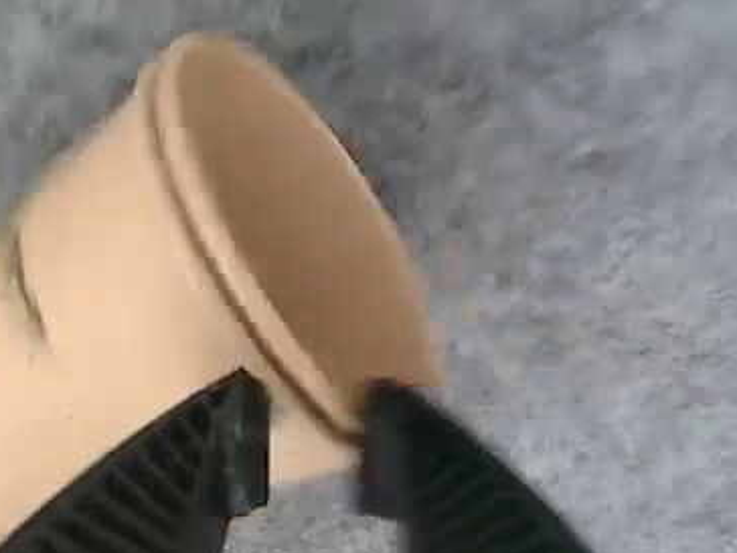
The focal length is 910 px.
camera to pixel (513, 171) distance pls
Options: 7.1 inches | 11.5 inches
7.1 inches
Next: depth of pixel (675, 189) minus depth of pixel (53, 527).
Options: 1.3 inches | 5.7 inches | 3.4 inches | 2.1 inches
3.4 inches
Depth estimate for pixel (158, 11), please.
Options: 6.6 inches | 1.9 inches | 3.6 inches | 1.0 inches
6.6 inches
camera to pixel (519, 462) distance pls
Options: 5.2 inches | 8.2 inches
8.2 inches
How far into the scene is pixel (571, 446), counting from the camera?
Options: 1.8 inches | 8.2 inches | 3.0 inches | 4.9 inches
8.2 inches
